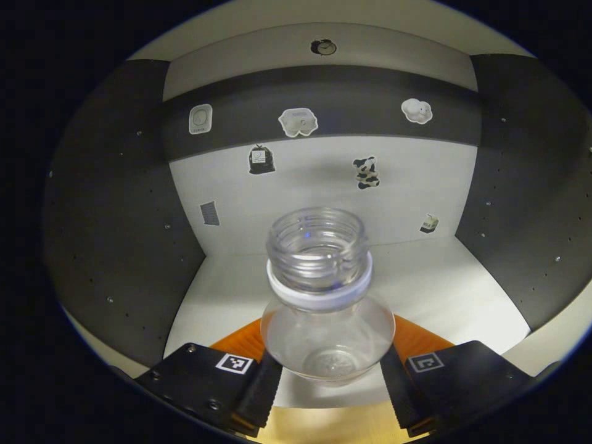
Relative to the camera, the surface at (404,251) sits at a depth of 28.7 centimeters.
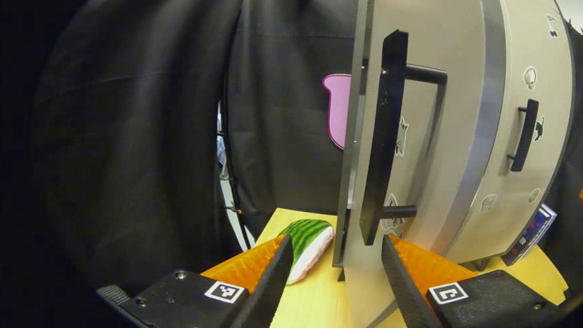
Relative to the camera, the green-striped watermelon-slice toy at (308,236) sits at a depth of 57.2 centimeters.
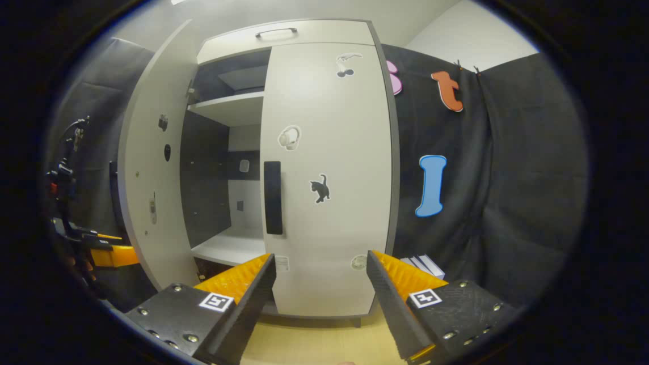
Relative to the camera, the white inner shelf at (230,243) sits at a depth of 46.3 centimeters.
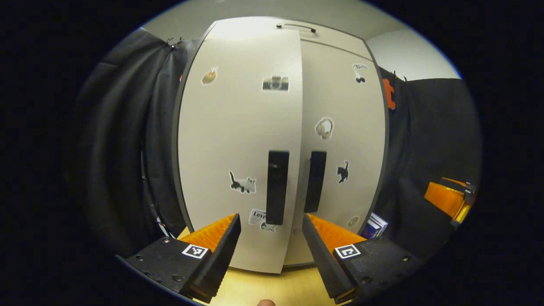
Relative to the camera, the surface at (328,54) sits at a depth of 21.0 centimeters.
